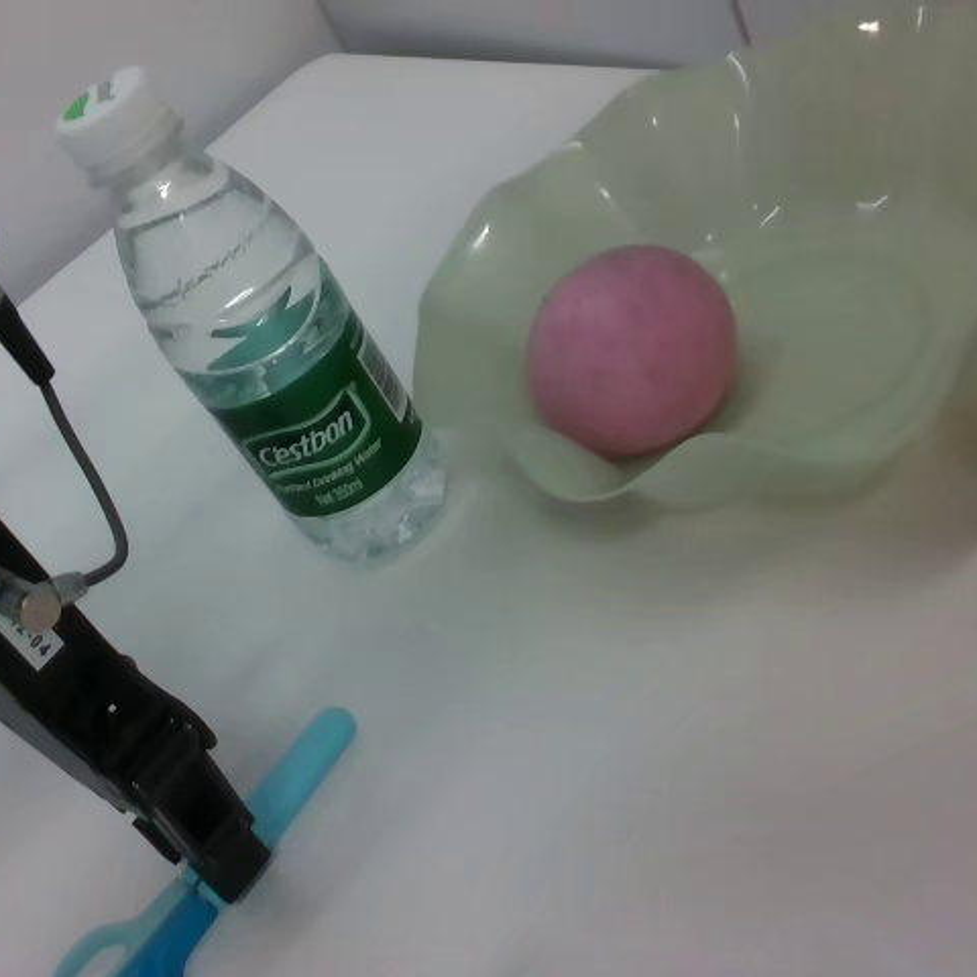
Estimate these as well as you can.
[request] If someone blew on the bottle at <255, 324> from the side facing the middle of the photo, which way would it drift in the image, right or left?
[reply] left
[request] Mirror this picture across its horizontal midline: is the bottle at <255, 324> now left or right of centre?
[reply] left
[request] To tow the fruit plate at <811, 163> toward the nearer side edge of the picture, do you pull it right?
[reply] yes
